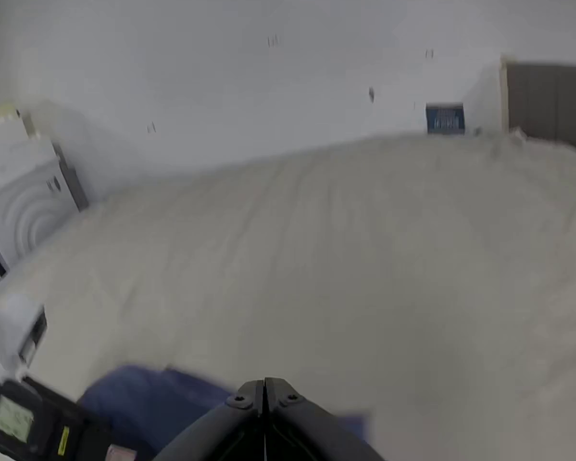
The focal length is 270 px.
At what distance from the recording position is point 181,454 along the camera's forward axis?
0.159 ft

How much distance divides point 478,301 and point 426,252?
3.96 inches

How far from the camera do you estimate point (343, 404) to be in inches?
7.30

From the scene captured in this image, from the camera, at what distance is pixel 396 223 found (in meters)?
0.401

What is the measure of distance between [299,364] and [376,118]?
104.4 centimetres

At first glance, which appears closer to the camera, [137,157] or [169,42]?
[169,42]

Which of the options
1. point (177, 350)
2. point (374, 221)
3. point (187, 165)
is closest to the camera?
point (177, 350)

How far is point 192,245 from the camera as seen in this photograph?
46.4cm

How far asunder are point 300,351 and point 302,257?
151 millimetres

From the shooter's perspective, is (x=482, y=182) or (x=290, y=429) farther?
(x=482, y=182)

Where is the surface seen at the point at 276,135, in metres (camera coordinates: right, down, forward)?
(-0.045, -0.399, 1.112)

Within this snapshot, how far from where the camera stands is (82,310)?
1.156 feet

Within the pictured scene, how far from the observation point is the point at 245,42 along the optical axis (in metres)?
0.940

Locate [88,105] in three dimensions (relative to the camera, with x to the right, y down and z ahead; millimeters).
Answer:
(-1020, -699, 1093)

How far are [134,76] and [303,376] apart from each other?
1385 mm

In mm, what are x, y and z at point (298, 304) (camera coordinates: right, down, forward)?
(12, 81, 295)

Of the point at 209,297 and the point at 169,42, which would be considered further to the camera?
the point at 169,42

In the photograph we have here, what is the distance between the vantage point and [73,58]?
0.965 meters

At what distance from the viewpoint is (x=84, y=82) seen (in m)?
1.032

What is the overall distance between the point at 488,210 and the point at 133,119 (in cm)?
139.5

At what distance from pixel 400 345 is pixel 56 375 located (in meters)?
0.411

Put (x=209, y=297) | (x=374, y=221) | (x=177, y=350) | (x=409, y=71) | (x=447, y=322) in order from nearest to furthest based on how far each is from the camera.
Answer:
(x=447, y=322)
(x=177, y=350)
(x=209, y=297)
(x=374, y=221)
(x=409, y=71)

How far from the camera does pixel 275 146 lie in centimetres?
113.2
